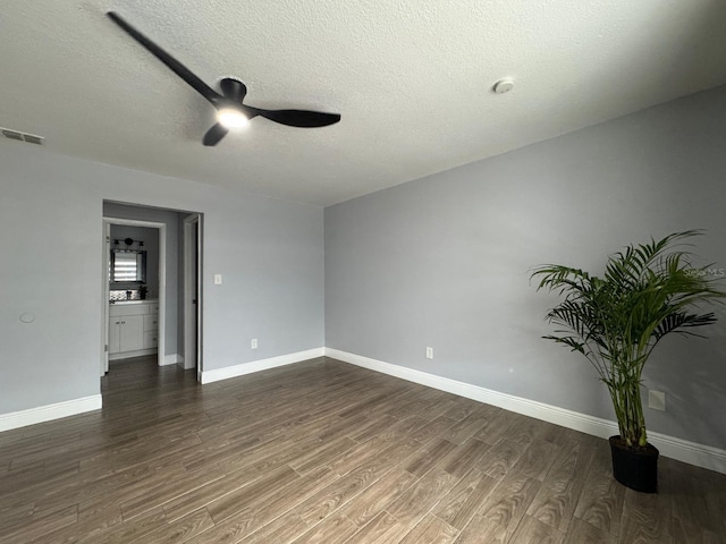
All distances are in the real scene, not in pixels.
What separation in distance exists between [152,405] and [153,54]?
3.05m

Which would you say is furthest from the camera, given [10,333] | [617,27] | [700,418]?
[10,333]

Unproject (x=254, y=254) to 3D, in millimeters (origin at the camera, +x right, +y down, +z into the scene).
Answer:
(-1502, -244, 4043)

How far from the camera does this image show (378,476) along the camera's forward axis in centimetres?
188

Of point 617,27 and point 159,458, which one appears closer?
point 617,27

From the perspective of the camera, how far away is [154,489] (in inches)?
69.4

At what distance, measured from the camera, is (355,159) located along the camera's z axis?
9.51ft

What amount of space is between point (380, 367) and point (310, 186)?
2564 mm

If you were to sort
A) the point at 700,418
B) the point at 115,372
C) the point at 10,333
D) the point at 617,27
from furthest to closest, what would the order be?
the point at 115,372
the point at 10,333
the point at 700,418
the point at 617,27

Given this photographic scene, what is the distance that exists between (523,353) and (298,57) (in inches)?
112

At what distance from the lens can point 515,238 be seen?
2.74m

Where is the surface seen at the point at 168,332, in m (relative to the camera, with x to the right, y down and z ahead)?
(-2.95, 0.92, 4.43)

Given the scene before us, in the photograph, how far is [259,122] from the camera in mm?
2168

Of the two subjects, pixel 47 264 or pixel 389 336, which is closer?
pixel 47 264

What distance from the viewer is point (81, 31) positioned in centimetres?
136

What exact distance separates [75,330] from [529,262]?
4.30 meters

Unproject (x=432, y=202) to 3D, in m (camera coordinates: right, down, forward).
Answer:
(0.81, -0.81, 3.39)

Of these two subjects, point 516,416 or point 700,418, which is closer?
point 700,418

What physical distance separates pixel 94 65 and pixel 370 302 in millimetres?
3335

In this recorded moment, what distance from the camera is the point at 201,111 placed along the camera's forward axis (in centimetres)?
203

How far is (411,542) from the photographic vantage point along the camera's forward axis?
4.61 feet

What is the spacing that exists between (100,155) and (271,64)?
7.51 ft

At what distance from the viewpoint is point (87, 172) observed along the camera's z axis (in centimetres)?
285
